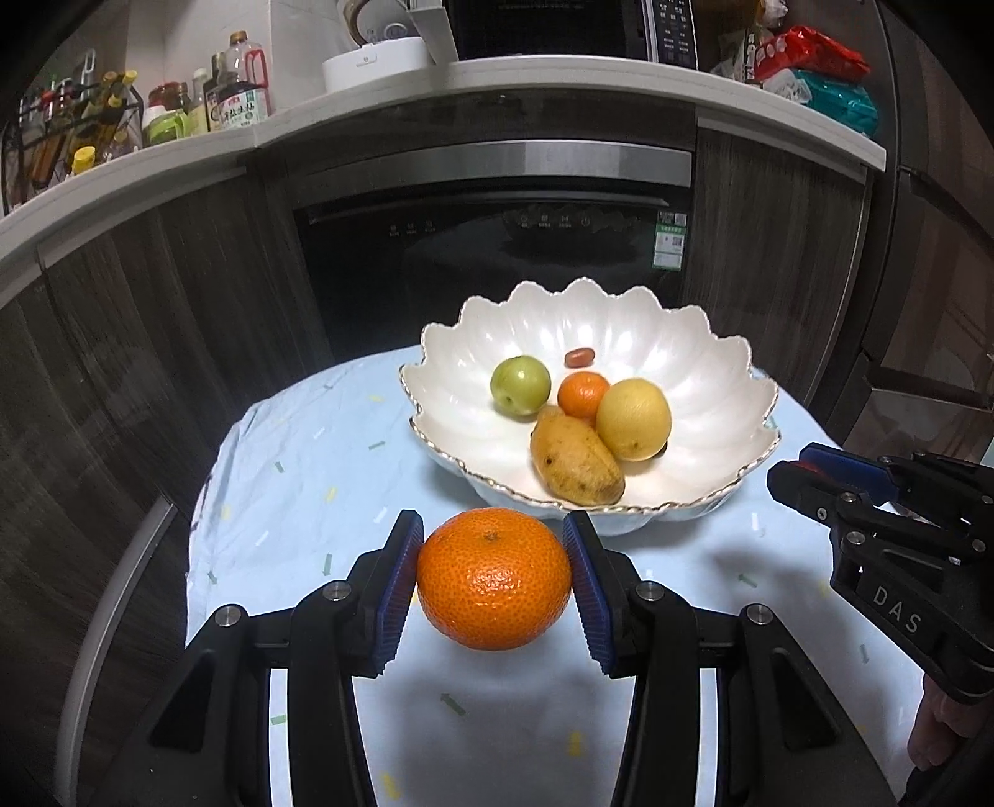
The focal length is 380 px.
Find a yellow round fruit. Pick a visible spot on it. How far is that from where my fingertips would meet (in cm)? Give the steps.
Where the fingertips would meet: at (491, 522), depth ≈ 13.1 cm
Yellow round fruit: at (633, 413), depth ≈ 23.2 cm
Ahead = object depth - fingertip depth = 23.2 - 13.1 = 10.1 cm
Right of the fingertips ≈ 9.0 cm
Down from the fingertips ≈ -4.1 cm
Distance = sqrt(ahead^2 + right^2 + down^2) = sqrt(10.1^2 + 9.0^2 + (-4.1)^2) = 14.1 cm
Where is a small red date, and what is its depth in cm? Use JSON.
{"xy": [581, 357], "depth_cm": 35.5}
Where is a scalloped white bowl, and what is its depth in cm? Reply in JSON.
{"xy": [722, 435], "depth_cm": 25.6}
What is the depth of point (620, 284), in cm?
49.9
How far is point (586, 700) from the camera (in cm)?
15.6
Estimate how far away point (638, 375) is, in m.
0.35
